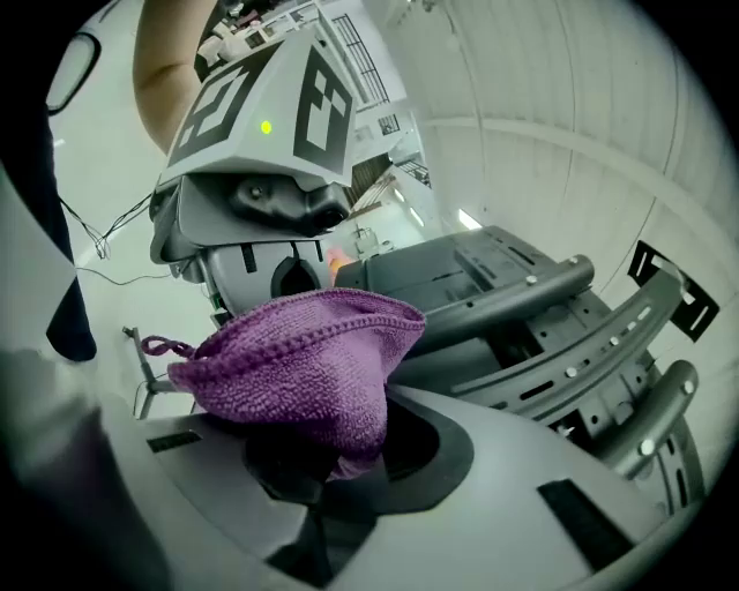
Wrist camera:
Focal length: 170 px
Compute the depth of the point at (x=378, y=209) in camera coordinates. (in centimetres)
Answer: It's 545.6 cm away.
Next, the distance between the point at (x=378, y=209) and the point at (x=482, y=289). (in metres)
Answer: Looks like 5.882 m.
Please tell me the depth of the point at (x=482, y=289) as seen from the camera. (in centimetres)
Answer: Around 27.9 cm.
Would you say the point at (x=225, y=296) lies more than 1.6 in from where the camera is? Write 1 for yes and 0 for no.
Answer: 1
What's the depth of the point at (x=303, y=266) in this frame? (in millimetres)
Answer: Looks like 109 mm.
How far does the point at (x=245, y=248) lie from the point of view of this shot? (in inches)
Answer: Approximately 2.7 in.
